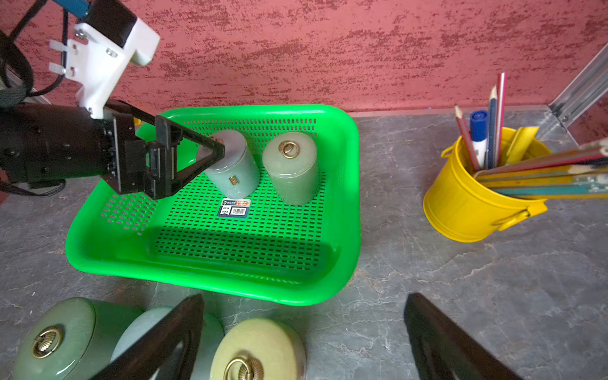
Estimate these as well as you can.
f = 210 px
Estimate the real-world distance between point (x=195, y=337) and point (x=226, y=128). A rough figure will do. Say it as you would aloud. three hundred forty-three millimetres
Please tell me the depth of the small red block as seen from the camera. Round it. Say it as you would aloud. not found
Is point (x=423, y=338) more distant from the camera than 30 millimetres? (yes/no) yes
Give the pixel coordinates of the small sticker. (x=234, y=206)
